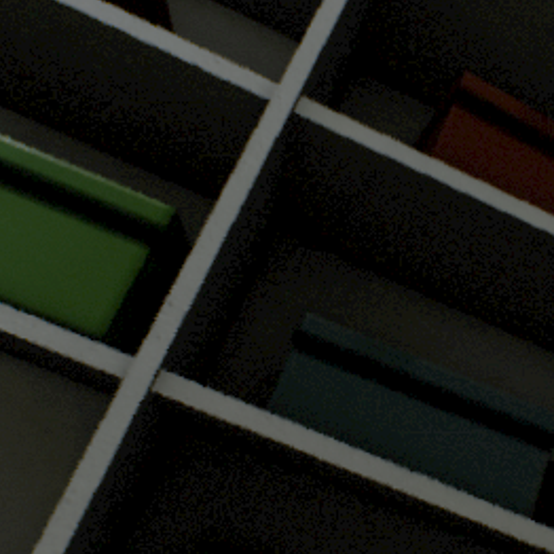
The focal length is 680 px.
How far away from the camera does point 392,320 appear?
3.23 feet

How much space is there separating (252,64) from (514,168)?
50cm

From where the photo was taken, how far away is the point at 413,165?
27.3 inches

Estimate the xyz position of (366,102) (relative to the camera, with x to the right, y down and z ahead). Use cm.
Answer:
(15, -27, 109)

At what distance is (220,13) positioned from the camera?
112 centimetres

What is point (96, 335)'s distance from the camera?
656 mm

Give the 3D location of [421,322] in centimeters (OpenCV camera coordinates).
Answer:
(22, 7, 98)

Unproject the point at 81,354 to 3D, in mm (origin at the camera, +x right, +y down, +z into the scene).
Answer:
(-158, 69, 626)

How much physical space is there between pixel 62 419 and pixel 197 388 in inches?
15.0

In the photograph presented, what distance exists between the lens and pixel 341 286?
1.00 metres

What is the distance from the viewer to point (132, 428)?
61 centimetres

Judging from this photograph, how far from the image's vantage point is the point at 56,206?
698mm

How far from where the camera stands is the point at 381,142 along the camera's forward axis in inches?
27.5

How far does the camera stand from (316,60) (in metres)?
0.70

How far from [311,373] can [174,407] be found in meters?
0.14
